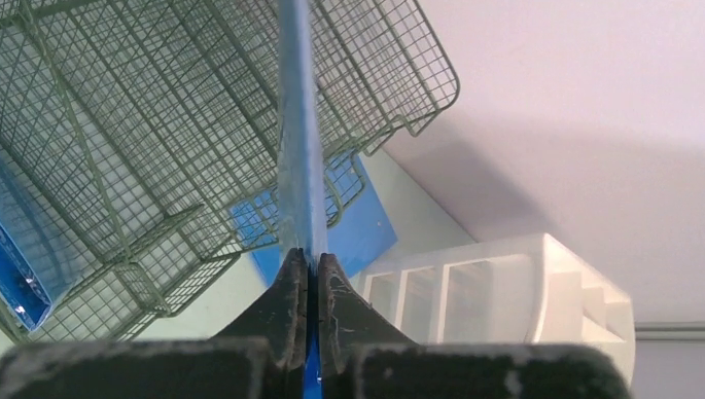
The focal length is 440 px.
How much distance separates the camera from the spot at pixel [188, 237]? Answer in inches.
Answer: 18.7in
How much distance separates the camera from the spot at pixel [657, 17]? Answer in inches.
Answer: 18.3in
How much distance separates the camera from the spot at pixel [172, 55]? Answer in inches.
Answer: 20.1in
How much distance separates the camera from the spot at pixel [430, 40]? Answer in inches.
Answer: 21.9in
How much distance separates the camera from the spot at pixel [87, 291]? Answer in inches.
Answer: 15.6in
